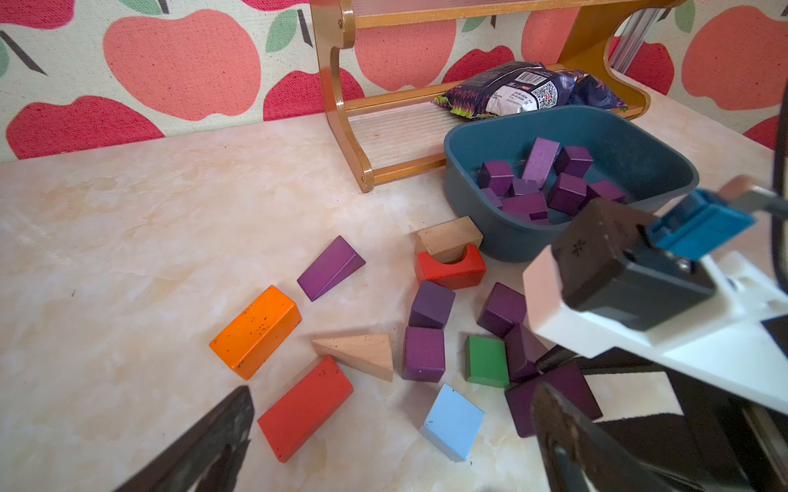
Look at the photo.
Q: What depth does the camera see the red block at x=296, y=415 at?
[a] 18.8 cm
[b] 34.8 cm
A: [a] 18.8 cm
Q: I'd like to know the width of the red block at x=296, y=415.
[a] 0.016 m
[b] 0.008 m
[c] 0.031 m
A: [c] 0.031 m
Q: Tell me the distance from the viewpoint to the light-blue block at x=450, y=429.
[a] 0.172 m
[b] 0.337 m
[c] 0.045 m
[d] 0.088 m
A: [a] 0.172 m
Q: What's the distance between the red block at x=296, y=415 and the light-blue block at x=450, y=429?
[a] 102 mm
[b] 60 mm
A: [a] 102 mm
